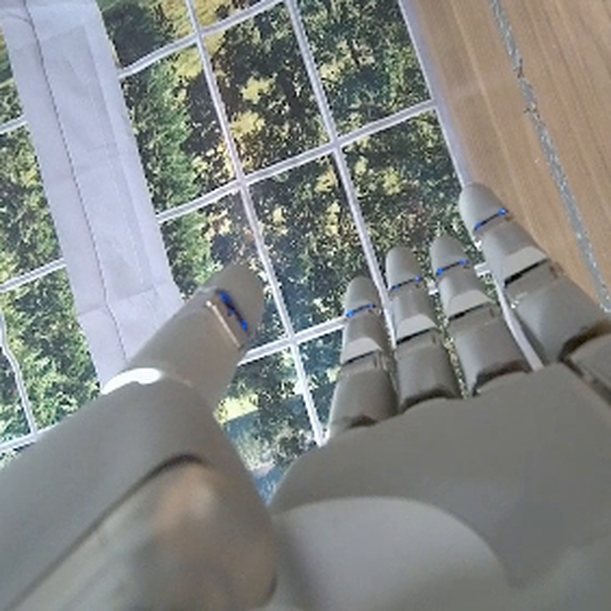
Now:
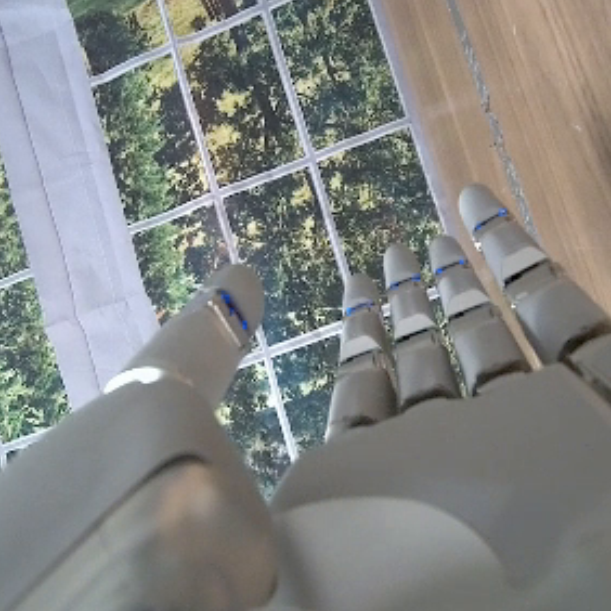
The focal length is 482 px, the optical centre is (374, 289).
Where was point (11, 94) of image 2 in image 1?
[43, 88]
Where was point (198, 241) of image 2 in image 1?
[224, 229]
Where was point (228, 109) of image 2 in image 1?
[252, 96]
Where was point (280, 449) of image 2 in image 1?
[307, 436]
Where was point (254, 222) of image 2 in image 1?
[280, 208]
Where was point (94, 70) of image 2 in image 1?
[122, 62]
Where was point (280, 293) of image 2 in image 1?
[306, 280]
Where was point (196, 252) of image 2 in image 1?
[222, 240]
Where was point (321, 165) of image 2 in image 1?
[346, 150]
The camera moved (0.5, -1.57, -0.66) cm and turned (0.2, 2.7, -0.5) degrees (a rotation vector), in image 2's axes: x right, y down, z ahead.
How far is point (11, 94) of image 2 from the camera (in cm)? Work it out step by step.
Same point in image 1: (43, 88)
Lens distortion: small, but non-square pixels can throw off triangulation
Estimated depth ≈ 67.7 cm
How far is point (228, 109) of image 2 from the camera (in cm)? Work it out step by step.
Same point in image 1: (252, 96)
Lens distortion: small, but non-square pixels can throw off triangulation
Estimated depth ≈ 64.3 cm
